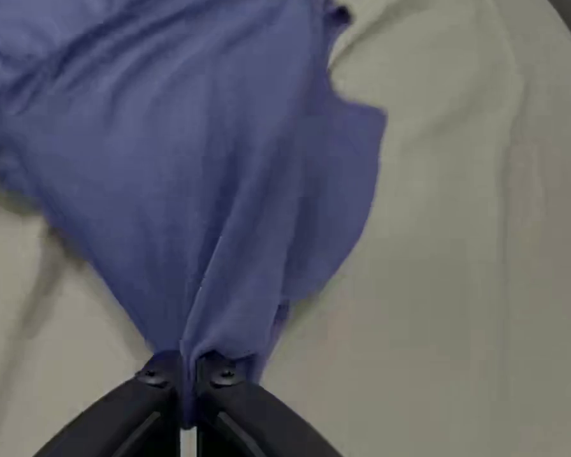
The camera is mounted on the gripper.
Give me the depth of pixel (427, 74).
A) 0.282 metres B) 0.166 metres
Answer: A
Length of the straight line joining pixel (482, 126) and pixel (427, 74)?
A) 0.036 metres B) 0.020 metres C) 0.067 metres
Answer: C
depth from camera for pixel (482, 126)
A) 0.514 metres B) 0.288 metres
Answer: B
Could you work out the distance between pixel (487, 115) and pixel (399, 32)?
A) 0.206 metres B) 0.109 metres C) 0.057 metres
Answer: B
Estimate how far from the lens pixel (399, 32) is.
A) 0.530 metres B) 0.301 metres
Answer: B
Is pixel (487, 115) less than 0.44 metres away from where the picture was taken?
A) Yes B) No
Answer: A
